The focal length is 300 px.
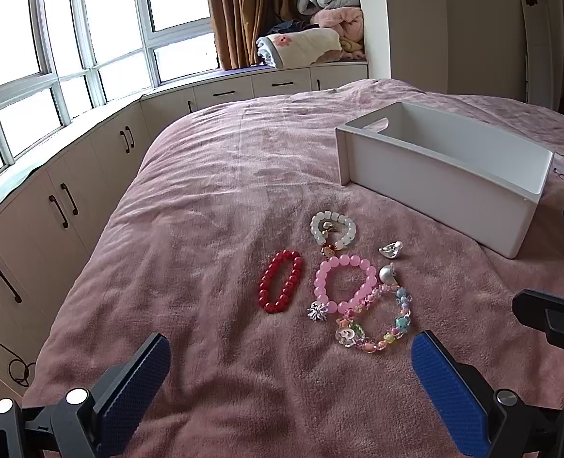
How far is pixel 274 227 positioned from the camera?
0.379m

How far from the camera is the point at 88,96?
1937 millimetres

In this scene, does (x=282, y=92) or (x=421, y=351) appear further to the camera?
(x=282, y=92)

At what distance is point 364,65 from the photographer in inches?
63.97

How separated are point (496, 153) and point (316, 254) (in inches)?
12.97

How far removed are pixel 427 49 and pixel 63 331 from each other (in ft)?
6.024

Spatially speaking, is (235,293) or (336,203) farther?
(336,203)

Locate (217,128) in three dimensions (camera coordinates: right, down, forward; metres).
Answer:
(-0.165, -0.259, 0.724)

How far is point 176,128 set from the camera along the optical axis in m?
0.797

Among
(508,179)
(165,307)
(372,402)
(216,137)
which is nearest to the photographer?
(372,402)

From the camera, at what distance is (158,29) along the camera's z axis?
1823 millimetres

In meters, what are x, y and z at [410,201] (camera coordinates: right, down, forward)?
(0.175, -0.040, 0.383)

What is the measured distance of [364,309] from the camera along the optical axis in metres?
0.271

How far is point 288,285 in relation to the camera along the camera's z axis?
30.4 cm

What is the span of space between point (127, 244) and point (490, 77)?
7.115 ft

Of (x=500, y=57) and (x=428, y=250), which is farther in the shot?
(x=500, y=57)

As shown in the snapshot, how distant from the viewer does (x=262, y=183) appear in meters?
0.467

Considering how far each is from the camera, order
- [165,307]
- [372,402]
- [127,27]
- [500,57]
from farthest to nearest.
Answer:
[127,27], [500,57], [165,307], [372,402]

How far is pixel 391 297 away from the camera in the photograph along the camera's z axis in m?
0.277

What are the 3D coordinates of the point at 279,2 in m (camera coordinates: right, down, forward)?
(-0.030, -1.625, 1.678)

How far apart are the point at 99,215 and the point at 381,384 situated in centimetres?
121.0

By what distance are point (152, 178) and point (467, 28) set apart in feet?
6.291

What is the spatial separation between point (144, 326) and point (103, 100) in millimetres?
2544
